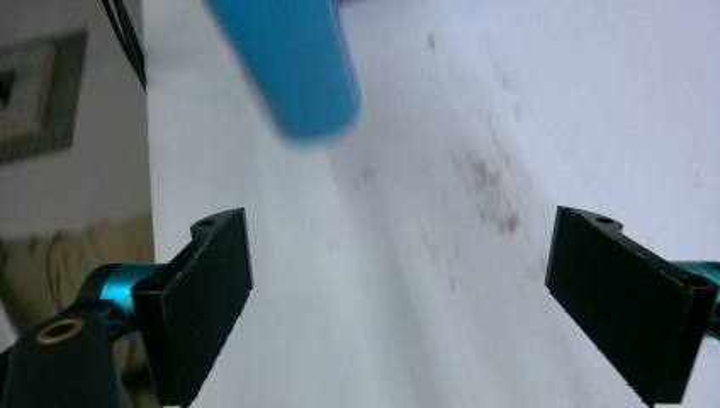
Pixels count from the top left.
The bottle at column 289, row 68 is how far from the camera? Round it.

0.12 meters from the camera.

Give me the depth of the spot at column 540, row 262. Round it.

0.23 meters, roughly.

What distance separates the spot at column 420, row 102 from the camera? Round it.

Around 0.30 meters.

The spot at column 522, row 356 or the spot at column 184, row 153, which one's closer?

The spot at column 522, row 356 is closer to the camera.

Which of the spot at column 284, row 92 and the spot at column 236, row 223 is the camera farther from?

The spot at column 284, row 92, I'd say.

